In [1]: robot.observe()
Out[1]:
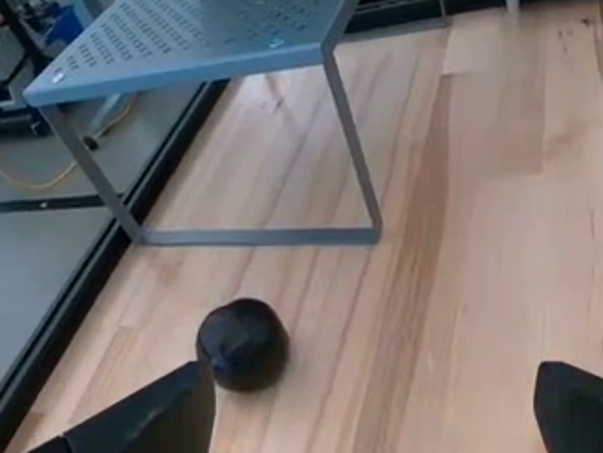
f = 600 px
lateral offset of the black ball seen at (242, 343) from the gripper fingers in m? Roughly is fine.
Left: 0.06 meters.
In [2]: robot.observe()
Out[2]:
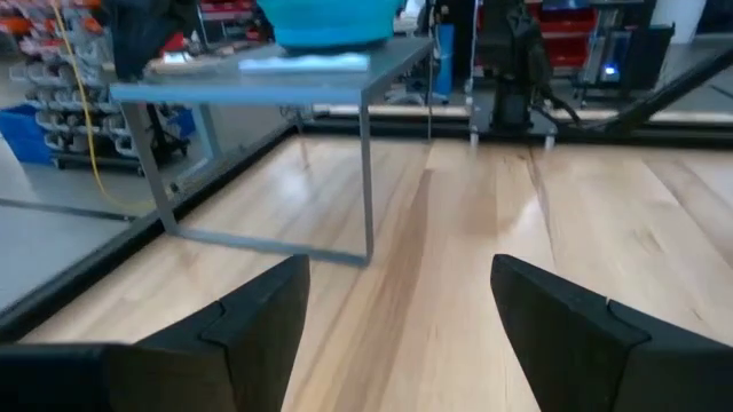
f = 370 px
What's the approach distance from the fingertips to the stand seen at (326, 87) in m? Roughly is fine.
0.18 meters.
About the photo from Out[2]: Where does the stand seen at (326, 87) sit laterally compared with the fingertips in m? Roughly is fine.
Left: 0.04 meters.
